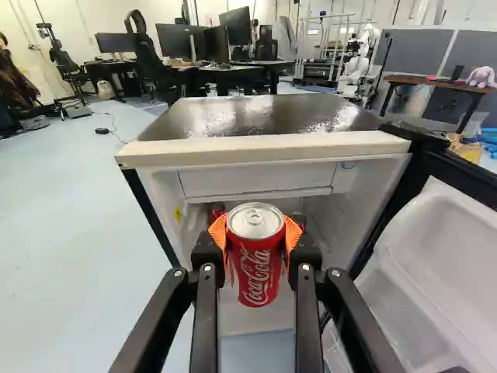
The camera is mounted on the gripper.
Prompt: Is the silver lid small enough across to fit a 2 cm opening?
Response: Nope

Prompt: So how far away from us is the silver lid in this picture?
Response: About 17.3 cm

